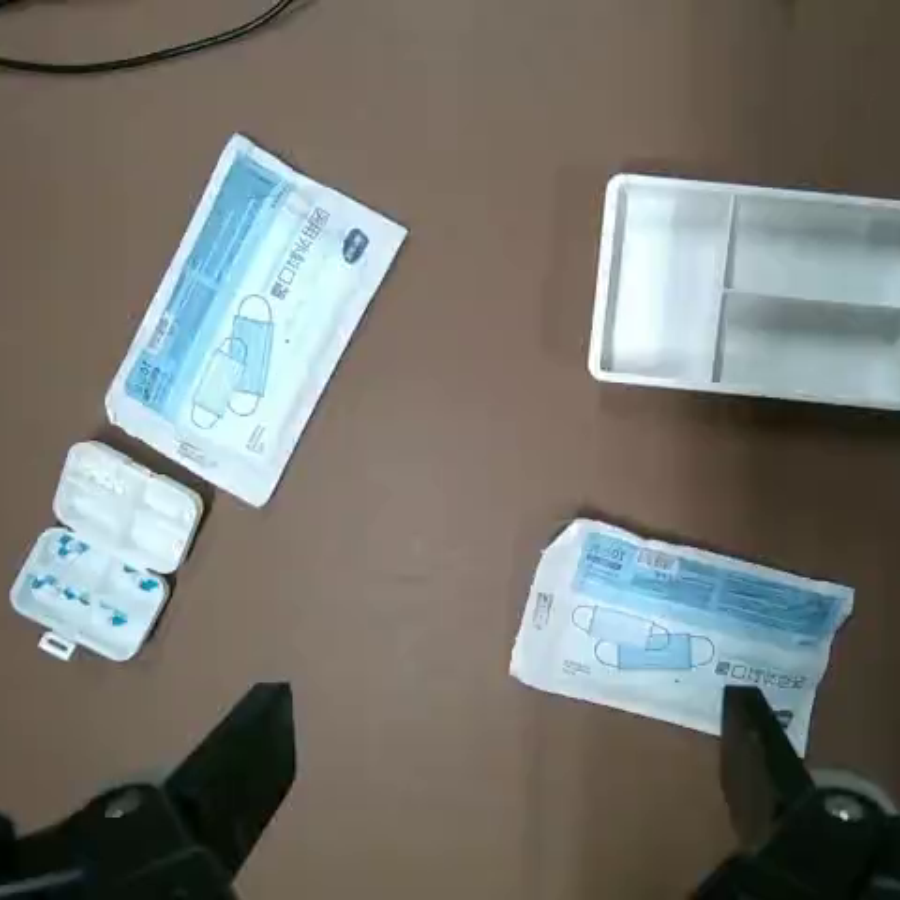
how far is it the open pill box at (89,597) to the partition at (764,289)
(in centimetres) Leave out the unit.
59.0

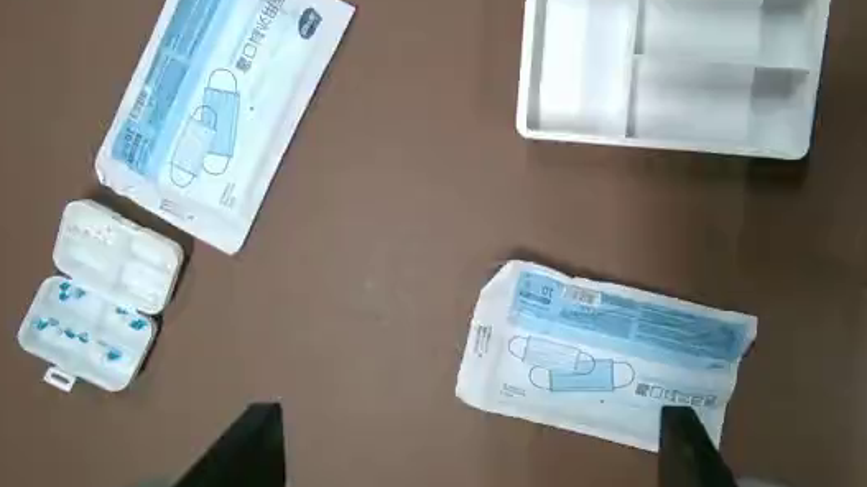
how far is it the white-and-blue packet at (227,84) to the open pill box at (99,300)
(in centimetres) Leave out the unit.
23.8

